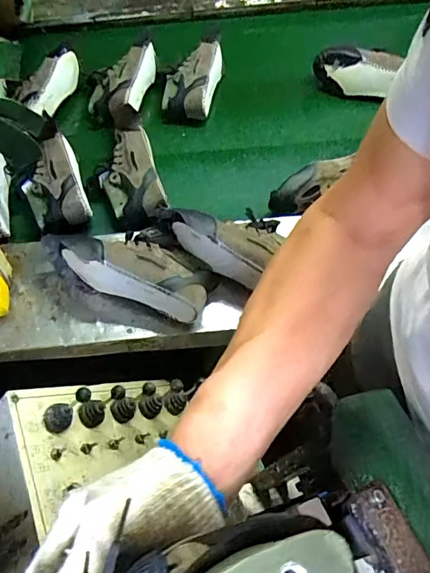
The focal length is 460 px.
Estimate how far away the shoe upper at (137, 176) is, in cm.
99.9
